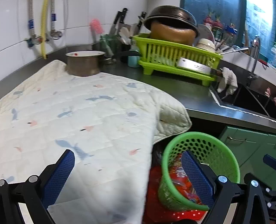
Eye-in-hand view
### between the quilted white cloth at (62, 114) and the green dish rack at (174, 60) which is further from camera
It's the green dish rack.

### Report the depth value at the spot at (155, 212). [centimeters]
Its depth is about 41 cm.

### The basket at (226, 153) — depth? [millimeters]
I'd say 377 mm.

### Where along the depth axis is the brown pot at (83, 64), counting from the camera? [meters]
The camera is 0.51 m from the brown pot at (83, 64).

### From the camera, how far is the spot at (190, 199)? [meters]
The camera is 0.34 m from the spot at (190, 199).

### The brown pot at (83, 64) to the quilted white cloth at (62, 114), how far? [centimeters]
approx 27 cm

